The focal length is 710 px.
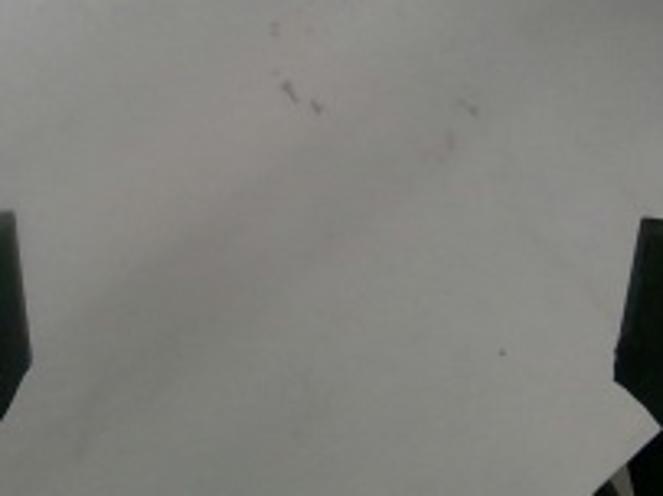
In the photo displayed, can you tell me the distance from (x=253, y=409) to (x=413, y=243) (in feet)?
0.240

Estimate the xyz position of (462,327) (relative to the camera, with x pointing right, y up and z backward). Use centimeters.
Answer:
(4.1, -2.5, -23.7)

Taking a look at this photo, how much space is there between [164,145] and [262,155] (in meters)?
0.031

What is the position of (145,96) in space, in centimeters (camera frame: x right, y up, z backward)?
(-5.8, 4.8, -21.5)

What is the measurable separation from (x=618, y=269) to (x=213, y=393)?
0.141 meters

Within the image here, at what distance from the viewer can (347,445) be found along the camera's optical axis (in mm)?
227

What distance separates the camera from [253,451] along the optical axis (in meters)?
0.220

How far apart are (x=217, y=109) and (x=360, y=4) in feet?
0.196

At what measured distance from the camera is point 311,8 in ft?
0.749

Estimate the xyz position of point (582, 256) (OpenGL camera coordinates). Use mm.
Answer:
(83, -2, -248)

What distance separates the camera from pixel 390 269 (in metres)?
0.232

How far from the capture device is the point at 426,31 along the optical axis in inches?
9.35

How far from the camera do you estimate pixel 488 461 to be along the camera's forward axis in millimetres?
238

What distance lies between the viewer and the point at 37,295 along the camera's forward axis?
0.675 feet

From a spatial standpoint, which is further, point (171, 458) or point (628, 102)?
point (628, 102)

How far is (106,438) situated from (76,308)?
0.040m

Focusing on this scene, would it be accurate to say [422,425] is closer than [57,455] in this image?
No

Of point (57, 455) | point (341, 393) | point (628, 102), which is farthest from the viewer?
point (628, 102)

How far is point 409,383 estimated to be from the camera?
0.232 metres

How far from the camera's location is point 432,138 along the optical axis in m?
0.237

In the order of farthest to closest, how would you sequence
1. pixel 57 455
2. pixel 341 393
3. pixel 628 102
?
pixel 628 102 > pixel 341 393 > pixel 57 455

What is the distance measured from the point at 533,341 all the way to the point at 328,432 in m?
0.074

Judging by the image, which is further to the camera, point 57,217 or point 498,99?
point 498,99
